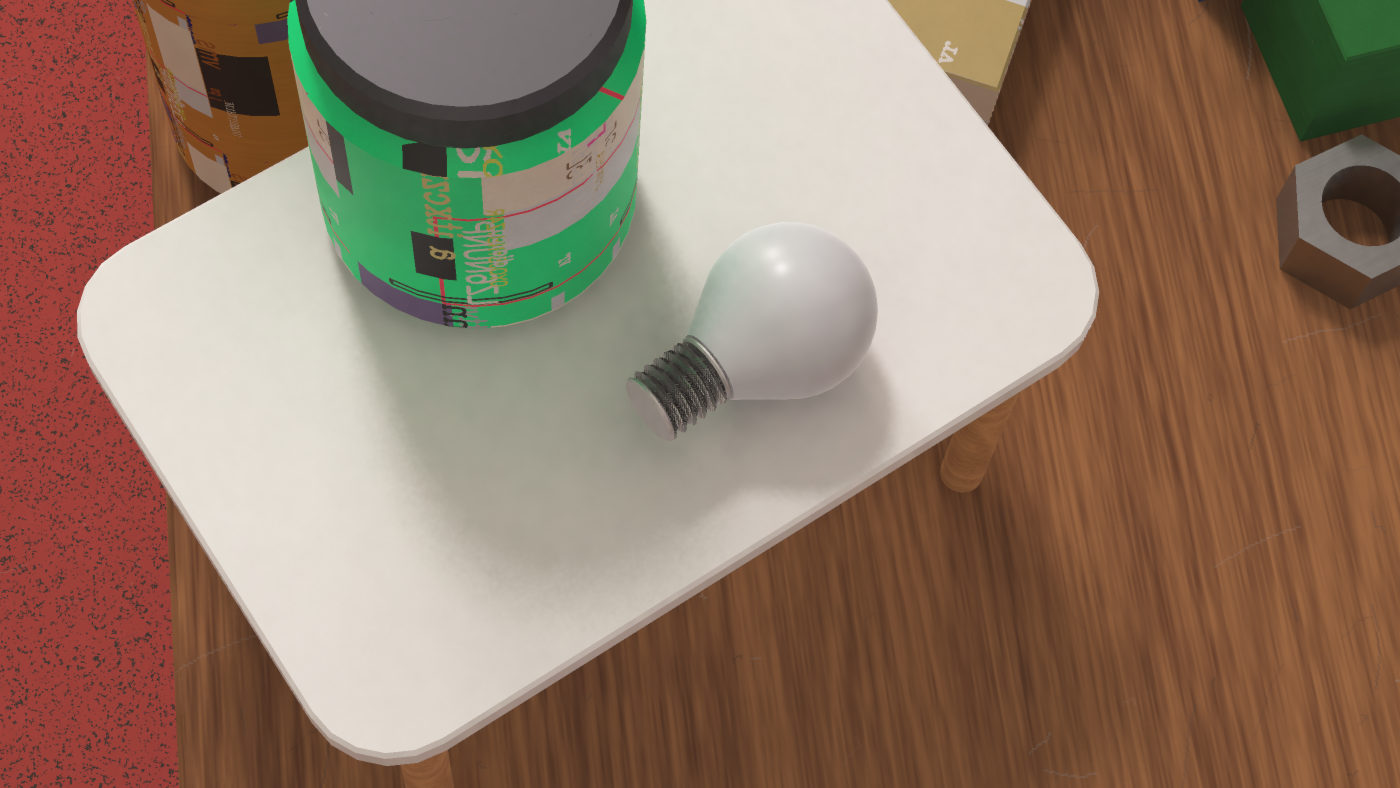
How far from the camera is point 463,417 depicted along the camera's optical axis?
555mm

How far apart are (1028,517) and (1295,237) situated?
10.8cm

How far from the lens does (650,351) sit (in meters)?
0.56

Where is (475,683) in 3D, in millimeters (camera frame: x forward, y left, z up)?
(532, 48, -62)

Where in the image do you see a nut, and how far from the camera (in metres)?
(1316, 239), 0.680 metres

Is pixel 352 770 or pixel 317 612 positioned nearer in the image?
pixel 317 612

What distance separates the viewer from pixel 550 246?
1.736 ft

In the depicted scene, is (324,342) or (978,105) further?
(978,105)

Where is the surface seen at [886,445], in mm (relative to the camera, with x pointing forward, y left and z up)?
(558, -42, -12)

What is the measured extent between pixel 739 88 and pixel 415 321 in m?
0.10

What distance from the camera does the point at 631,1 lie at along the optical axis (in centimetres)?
48.8

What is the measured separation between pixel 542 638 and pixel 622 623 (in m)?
0.02

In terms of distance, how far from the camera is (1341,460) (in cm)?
67.7

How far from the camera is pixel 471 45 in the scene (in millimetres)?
480

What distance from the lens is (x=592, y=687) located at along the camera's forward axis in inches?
25.27

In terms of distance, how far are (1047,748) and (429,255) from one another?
0.730ft

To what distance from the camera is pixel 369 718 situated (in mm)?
528

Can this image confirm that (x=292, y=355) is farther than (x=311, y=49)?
Yes
